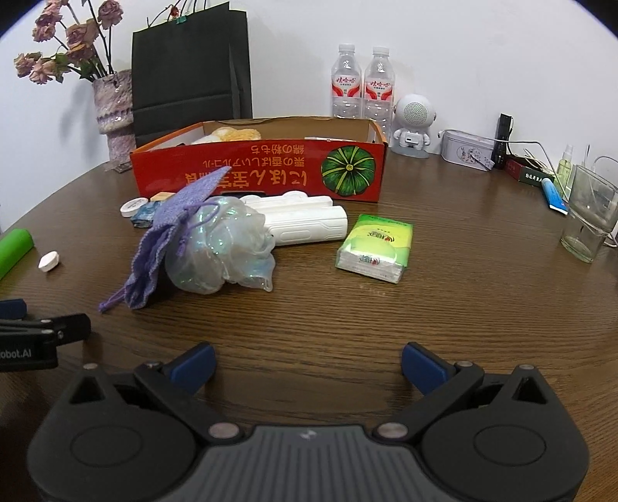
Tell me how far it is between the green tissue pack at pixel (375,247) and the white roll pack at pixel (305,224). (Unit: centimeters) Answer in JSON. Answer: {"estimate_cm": 6.0}
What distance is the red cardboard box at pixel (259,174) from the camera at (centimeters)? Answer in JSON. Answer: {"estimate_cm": 30.7}
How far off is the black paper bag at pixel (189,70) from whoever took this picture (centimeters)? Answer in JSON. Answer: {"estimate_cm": 41.4}
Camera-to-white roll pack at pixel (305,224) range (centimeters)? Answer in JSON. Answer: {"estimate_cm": 22.9}
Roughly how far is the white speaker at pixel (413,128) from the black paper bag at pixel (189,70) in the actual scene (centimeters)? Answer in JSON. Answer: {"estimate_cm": 45.9}
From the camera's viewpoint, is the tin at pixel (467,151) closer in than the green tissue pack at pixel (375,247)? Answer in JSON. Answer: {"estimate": false}
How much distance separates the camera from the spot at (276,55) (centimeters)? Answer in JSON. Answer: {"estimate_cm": 47.7}
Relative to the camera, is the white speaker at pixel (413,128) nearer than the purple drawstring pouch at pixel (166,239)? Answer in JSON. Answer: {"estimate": false}
